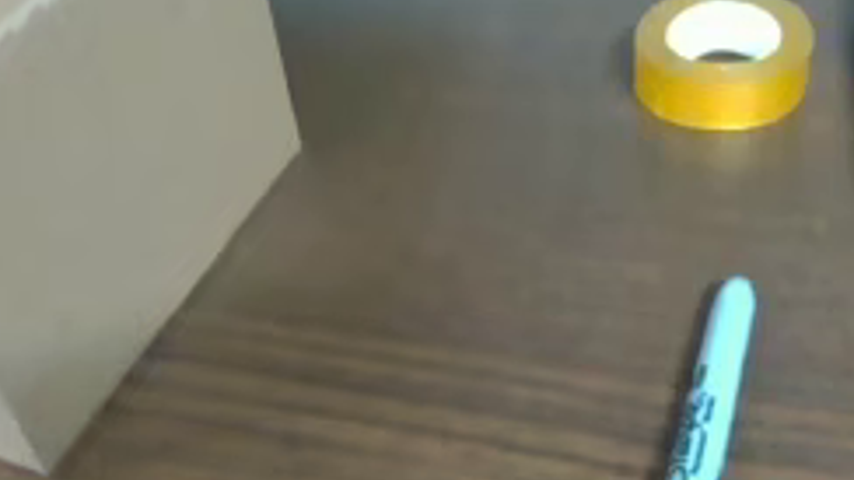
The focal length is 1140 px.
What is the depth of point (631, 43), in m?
0.390
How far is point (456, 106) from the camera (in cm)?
37.3
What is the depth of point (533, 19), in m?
0.406
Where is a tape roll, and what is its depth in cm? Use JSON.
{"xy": [726, 36], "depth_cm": 36.4}
